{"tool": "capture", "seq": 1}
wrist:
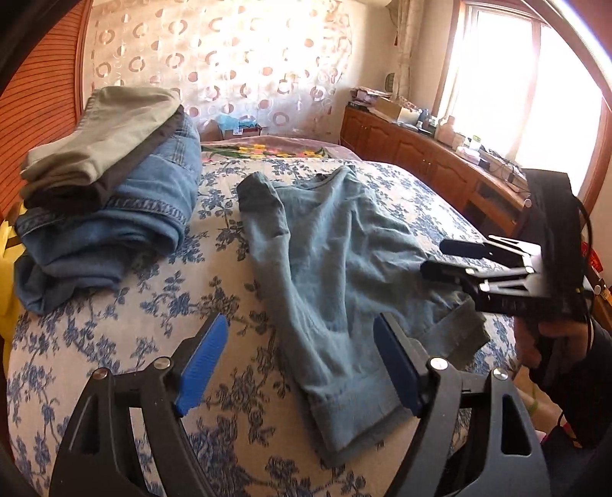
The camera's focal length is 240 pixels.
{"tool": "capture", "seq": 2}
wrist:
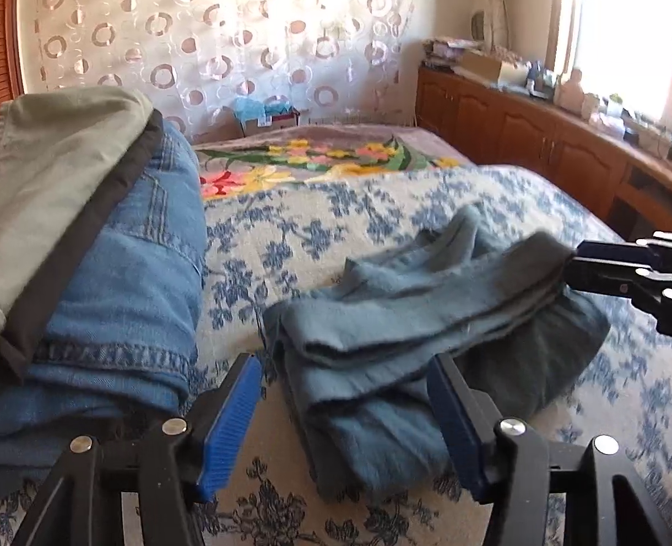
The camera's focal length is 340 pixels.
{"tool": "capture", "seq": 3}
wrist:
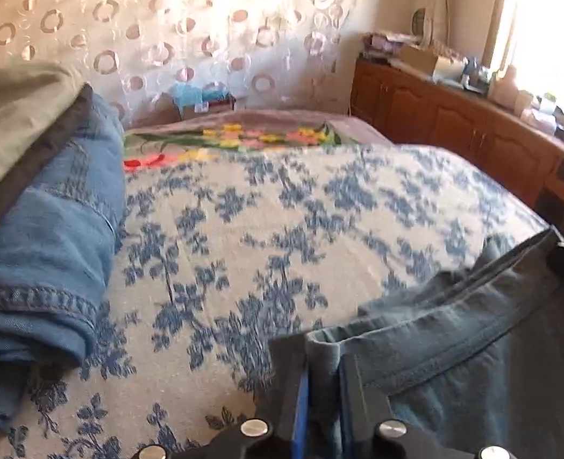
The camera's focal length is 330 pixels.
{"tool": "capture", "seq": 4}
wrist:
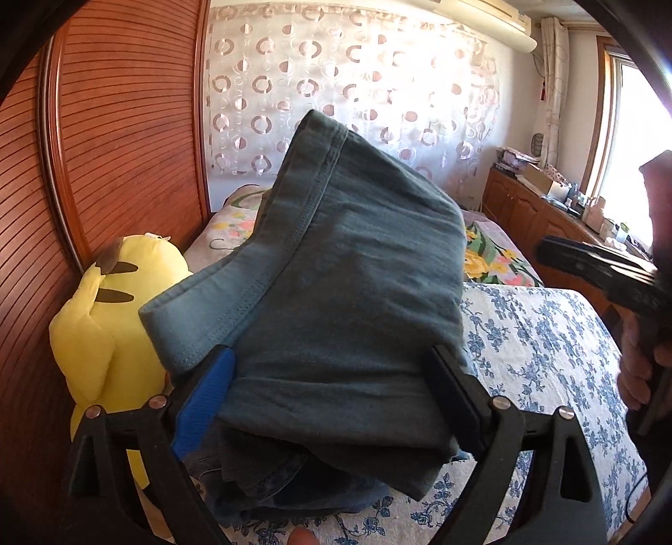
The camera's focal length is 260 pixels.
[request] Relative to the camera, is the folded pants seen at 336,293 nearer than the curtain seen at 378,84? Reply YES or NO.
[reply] YES
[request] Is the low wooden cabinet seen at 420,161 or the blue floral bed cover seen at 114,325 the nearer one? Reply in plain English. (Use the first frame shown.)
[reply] Comparing the low wooden cabinet seen at 420,161 with the blue floral bed cover seen at 114,325, the nearer to the camera is the blue floral bed cover.
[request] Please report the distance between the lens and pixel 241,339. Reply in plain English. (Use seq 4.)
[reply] The camera is separated from pixel 241,339 by 11.2 cm.
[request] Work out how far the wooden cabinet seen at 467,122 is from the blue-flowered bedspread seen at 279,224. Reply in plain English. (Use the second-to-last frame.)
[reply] A string stretched from the wooden cabinet seen at 467,122 to the blue-flowered bedspread seen at 279,224 would measure 151.2 cm.
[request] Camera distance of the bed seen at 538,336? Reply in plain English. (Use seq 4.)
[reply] The bed seen at 538,336 sits 27.7 cm from the camera.
